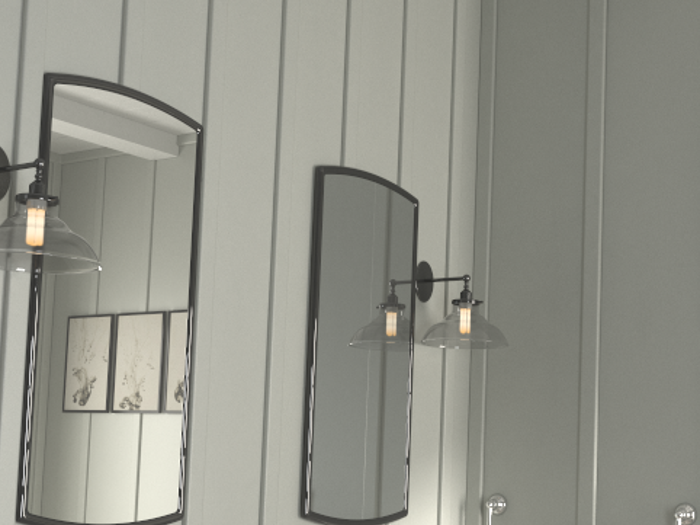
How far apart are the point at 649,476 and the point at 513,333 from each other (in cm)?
56

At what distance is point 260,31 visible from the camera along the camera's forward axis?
2.97 m

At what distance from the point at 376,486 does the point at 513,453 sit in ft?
1.60

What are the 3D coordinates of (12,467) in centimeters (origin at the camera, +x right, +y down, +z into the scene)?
(-61, 37, 231)

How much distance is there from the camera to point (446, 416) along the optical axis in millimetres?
3459

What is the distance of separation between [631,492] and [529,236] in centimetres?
76

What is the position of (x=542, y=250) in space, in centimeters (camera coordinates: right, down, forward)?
(53, -3, 352)

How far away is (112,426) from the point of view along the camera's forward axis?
2.50 m

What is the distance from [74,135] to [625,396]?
160 centimetres

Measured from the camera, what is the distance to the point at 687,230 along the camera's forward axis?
328 cm

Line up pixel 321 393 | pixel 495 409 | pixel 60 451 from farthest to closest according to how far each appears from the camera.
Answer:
pixel 495 409
pixel 321 393
pixel 60 451

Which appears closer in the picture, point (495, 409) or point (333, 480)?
point (333, 480)

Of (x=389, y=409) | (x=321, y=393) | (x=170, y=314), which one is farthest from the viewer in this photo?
(x=389, y=409)

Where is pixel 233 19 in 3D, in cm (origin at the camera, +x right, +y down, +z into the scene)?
(-26, -53, 289)

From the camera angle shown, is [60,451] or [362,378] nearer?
[60,451]

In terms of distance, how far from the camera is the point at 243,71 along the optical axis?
2.91 metres

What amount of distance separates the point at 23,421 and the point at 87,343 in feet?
0.68

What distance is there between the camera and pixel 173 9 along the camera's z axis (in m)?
2.74

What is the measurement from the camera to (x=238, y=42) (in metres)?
2.90

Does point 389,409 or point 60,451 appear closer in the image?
point 60,451

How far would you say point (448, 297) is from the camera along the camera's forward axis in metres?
3.50

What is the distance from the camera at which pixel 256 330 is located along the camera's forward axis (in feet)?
9.46

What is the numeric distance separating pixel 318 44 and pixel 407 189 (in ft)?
1.54
